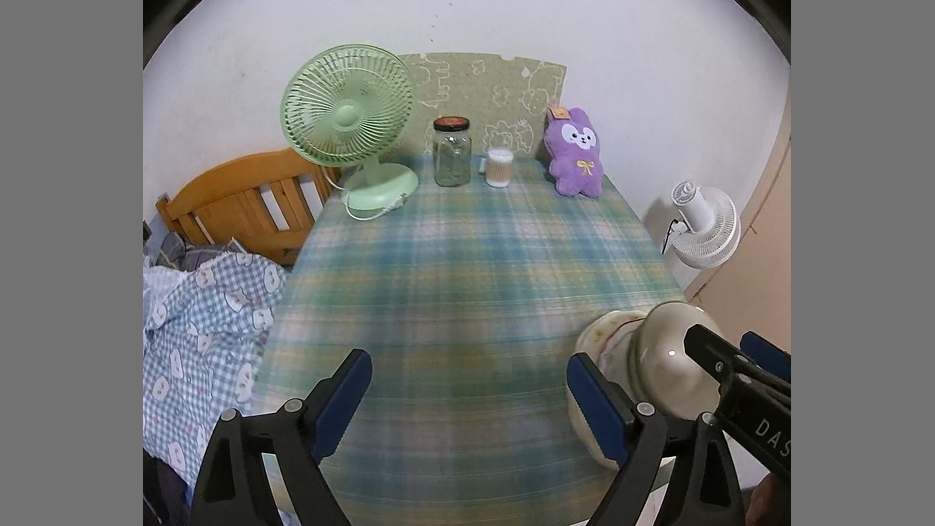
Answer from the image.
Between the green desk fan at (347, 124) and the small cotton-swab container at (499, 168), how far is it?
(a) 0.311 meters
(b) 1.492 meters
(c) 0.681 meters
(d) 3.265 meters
a
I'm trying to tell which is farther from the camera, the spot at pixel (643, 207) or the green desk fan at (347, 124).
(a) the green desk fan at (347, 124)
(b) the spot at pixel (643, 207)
b
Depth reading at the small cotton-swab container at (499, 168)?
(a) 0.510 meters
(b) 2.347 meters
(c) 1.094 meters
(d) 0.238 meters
a
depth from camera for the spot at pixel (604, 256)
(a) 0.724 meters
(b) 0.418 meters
b
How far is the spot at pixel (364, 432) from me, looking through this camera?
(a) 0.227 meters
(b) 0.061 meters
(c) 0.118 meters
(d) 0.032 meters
a
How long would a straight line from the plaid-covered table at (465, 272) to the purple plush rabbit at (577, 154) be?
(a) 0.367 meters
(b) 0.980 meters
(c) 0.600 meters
a
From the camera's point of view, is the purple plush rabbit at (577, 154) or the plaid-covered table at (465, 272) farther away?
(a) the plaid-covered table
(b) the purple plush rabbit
b
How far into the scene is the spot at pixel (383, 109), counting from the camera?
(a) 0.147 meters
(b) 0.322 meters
b
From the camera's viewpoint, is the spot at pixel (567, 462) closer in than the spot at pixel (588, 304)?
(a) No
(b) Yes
b
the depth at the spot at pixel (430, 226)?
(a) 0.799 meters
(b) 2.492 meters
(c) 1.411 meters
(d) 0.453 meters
d
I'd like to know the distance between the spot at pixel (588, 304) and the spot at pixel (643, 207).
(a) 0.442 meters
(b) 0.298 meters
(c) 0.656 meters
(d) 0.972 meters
c
